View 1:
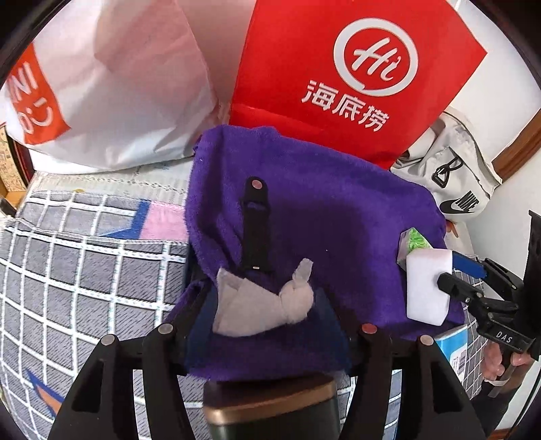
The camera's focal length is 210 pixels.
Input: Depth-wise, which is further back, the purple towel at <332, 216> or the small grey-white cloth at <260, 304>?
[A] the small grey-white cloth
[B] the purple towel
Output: B
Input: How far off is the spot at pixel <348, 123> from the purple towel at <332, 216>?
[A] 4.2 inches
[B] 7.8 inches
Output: A
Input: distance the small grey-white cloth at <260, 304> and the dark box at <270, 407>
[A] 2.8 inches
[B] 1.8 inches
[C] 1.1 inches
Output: A
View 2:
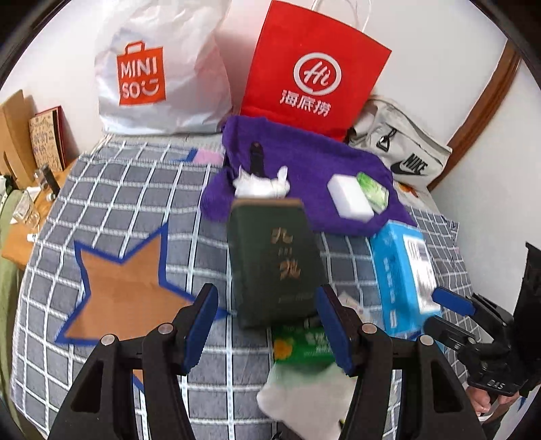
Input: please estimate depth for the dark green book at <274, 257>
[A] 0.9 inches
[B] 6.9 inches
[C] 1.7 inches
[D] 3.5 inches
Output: B
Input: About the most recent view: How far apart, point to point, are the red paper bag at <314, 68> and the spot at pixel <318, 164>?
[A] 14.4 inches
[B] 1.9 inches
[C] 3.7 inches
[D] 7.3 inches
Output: D
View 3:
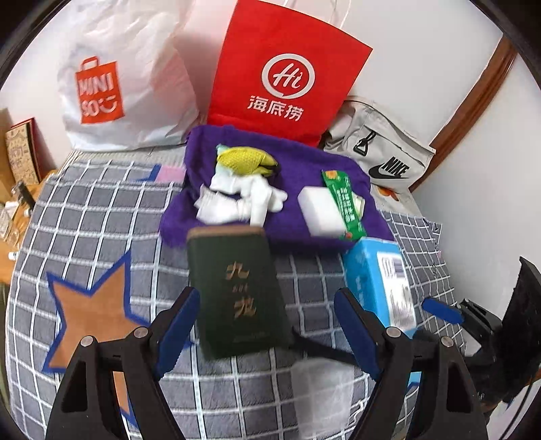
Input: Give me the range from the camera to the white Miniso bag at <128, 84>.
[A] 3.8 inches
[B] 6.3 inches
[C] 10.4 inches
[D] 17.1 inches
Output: B
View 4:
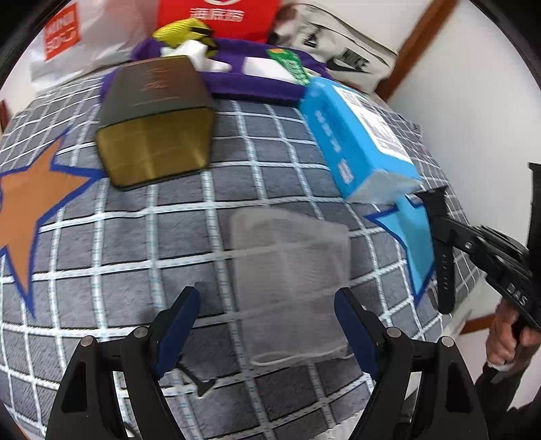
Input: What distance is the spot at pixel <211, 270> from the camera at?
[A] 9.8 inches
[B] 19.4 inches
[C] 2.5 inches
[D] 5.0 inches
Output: D
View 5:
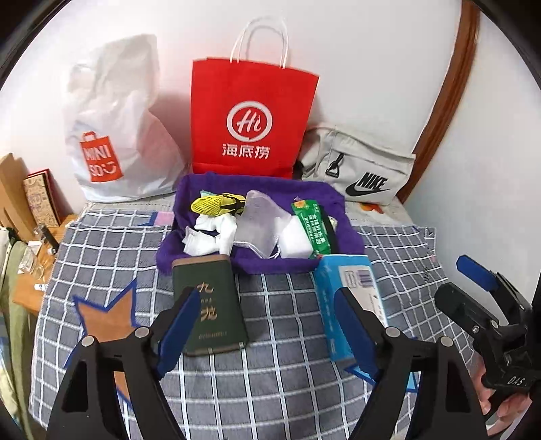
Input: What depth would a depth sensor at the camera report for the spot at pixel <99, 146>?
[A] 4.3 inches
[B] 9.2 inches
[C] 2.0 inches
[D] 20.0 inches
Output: B
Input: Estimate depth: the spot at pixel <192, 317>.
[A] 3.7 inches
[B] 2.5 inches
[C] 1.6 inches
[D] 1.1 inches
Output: A
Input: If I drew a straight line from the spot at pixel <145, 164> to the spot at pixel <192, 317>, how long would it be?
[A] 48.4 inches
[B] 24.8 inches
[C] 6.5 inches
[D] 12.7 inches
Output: D
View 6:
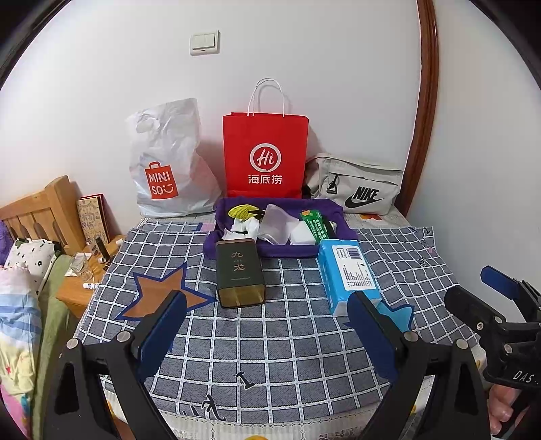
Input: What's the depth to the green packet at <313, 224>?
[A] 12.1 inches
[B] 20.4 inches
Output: B
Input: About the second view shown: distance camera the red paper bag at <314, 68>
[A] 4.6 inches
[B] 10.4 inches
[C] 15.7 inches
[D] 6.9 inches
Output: B
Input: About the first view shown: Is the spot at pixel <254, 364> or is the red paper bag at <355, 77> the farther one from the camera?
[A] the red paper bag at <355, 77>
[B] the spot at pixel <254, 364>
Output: A
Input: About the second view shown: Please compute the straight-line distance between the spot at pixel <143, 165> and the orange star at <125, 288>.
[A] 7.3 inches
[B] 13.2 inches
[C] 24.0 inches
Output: A
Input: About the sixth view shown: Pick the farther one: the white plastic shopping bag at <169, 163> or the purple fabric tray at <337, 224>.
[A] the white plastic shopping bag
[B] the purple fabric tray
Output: B
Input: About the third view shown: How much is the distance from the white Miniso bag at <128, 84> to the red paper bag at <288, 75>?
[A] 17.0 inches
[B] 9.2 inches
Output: B
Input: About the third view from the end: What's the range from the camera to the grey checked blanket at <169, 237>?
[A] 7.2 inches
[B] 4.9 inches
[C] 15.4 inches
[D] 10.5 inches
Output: B
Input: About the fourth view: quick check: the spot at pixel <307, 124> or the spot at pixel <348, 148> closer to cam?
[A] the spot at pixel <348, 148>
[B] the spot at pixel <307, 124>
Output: A
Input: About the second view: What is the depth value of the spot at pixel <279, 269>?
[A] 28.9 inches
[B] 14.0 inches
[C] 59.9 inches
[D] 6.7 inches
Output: D
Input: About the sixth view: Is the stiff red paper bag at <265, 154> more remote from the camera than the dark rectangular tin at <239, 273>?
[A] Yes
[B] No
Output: A
